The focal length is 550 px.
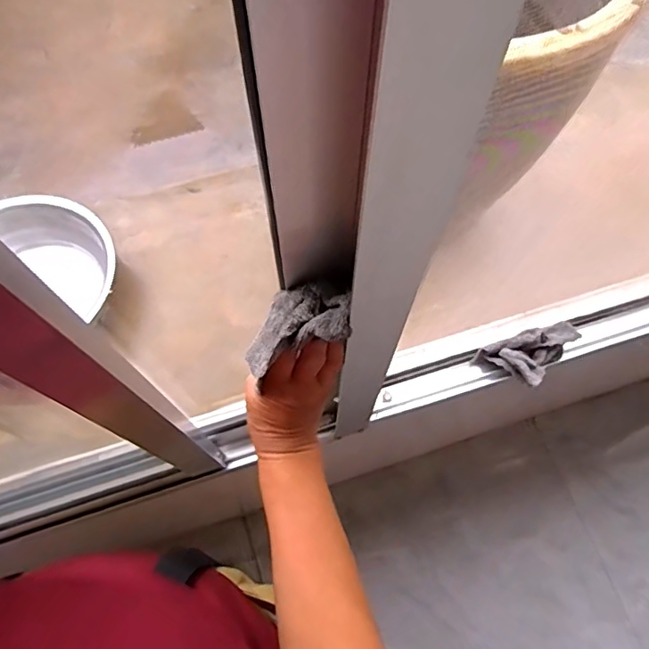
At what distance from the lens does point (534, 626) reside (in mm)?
1302

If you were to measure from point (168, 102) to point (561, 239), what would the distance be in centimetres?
153.3

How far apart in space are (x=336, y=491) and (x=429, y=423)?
29.6 centimetres

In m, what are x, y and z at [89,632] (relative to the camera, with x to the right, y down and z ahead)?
(-0.124, 0.163, 0.289)

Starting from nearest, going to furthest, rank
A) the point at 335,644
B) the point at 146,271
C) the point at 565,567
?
1. the point at 335,644
2. the point at 565,567
3. the point at 146,271

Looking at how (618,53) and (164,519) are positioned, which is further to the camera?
(618,53)

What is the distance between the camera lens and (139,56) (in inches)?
88.76

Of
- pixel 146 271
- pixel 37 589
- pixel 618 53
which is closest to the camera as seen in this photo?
pixel 37 589

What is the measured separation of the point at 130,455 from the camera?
0.736 meters

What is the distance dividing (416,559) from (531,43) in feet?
3.883

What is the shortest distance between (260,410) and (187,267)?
1.437 metres

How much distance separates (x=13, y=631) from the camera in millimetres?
277

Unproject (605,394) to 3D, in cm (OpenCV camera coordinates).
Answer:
(77.6, 19.3, 150.9)

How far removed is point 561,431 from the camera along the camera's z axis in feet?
5.011

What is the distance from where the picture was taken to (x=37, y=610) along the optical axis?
298 millimetres

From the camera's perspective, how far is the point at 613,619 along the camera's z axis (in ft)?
4.253

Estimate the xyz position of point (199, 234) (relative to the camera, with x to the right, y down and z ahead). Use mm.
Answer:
(-427, -309, 1865)

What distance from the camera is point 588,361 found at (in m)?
1.476

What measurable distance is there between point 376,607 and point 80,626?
122.1 cm

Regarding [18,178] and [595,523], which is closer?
[595,523]

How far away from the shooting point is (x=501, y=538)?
1.378 meters

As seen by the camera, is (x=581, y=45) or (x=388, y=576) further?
(x=388, y=576)

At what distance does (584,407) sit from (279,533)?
130.6 centimetres
